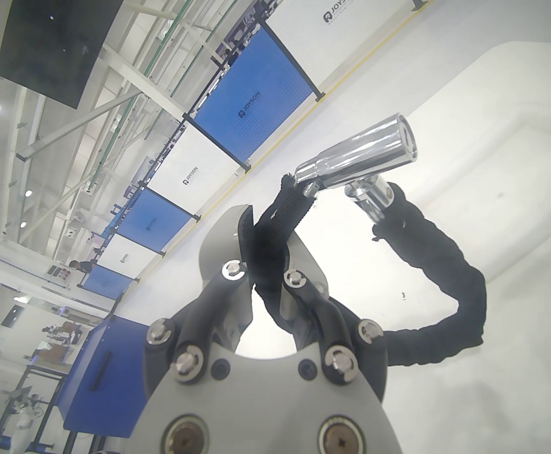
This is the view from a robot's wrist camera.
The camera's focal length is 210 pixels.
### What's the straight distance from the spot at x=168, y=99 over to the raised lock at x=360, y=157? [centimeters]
352.5 cm

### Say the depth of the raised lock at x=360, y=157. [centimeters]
8.1 cm

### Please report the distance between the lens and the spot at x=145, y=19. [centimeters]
319.8 cm

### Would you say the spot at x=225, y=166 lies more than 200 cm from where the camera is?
Yep

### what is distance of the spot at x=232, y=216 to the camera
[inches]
4.4 in

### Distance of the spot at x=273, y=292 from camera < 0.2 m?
Yep

